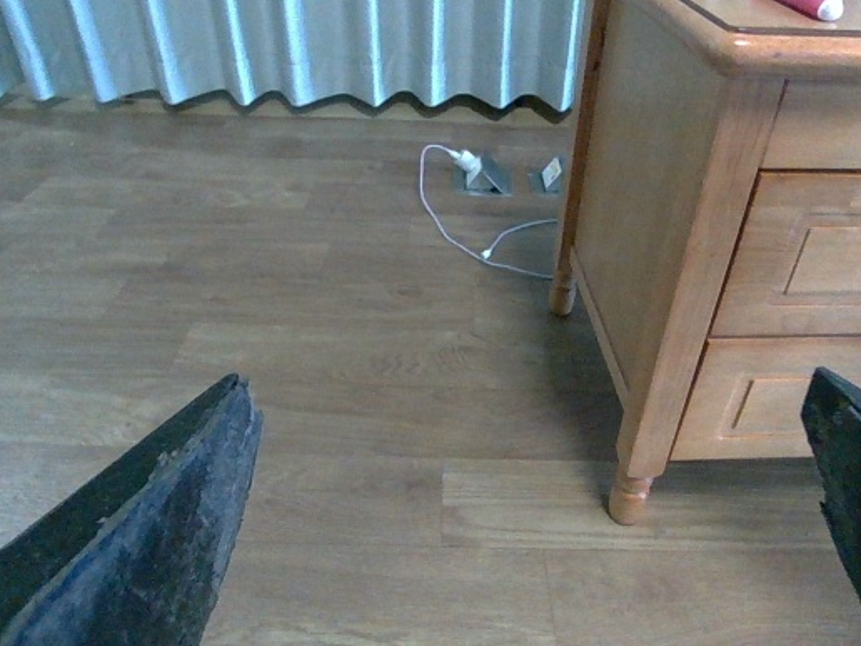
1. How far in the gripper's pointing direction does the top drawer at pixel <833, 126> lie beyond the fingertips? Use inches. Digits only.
13.4
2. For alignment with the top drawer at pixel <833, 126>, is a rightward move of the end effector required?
yes
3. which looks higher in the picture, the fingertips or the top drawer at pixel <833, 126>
the top drawer at pixel <833, 126>
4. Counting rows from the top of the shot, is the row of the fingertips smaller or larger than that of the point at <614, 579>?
smaller
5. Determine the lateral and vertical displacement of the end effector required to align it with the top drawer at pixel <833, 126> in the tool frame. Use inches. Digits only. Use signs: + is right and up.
[9.3, -2.6]
